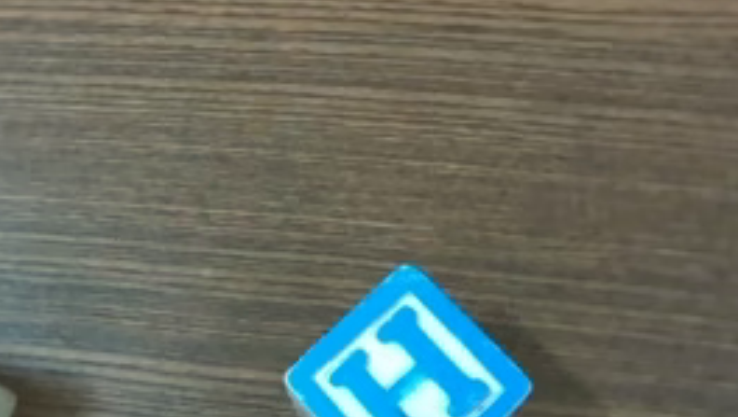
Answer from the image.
the surface at (552, 258) depth (from camera): 18.9 cm.
the surface at (482, 250) depth: 19.0 cm.
3D dist the surface at (197, 351) to the surface at (482, 250): 6.2 cm.
the surface at (378, 396)-the surface at (12, 177) closer to camera: The surface at (378, 396).
